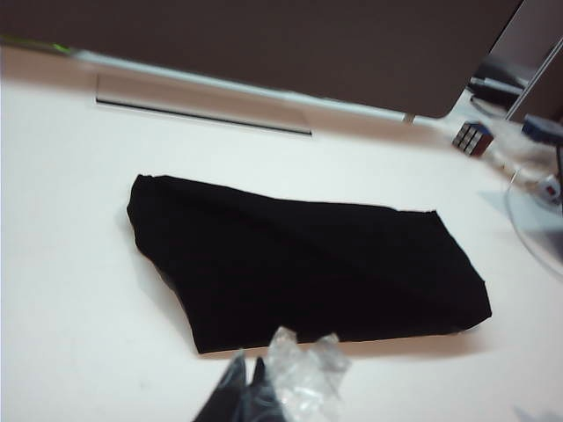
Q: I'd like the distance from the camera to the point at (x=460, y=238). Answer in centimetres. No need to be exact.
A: About 66 centimetres.
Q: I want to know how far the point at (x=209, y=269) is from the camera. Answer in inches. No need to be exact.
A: About 16 inches.
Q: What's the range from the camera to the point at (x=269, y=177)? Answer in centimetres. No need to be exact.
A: About 61 centimetres.
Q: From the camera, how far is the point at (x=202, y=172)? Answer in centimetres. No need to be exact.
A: About 56 centimetres.
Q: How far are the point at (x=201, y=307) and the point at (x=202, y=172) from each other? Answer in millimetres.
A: About 236 millimetres.
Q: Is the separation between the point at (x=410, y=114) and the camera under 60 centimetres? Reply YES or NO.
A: NO.
